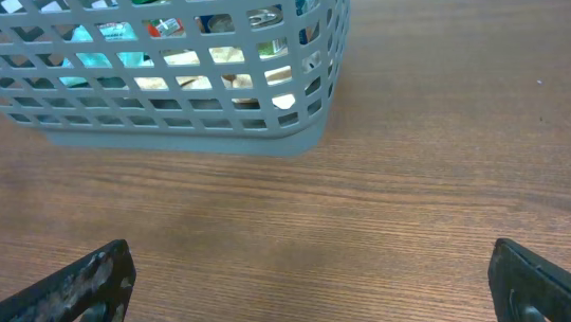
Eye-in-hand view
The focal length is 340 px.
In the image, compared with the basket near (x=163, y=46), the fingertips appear lower.
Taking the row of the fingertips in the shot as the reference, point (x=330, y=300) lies below it.
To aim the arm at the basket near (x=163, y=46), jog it 10.3cm to the left and 2.7cm up.
